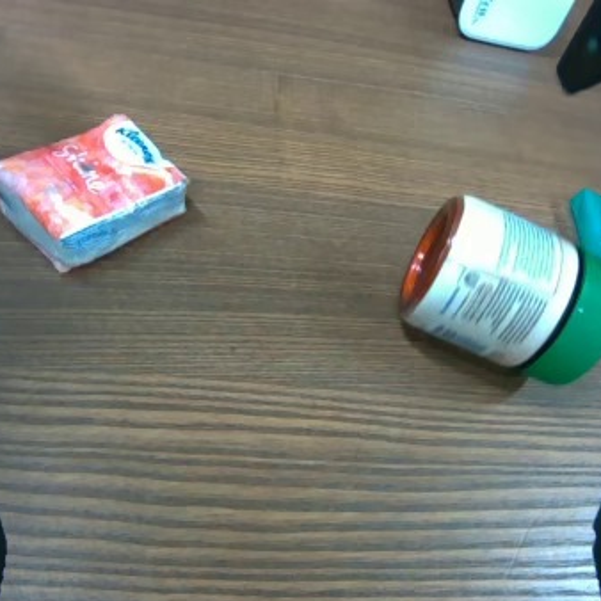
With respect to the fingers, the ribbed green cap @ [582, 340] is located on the right.
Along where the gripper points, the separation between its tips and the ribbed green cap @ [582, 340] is 0.156 metres.
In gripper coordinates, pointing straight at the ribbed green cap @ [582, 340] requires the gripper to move down.
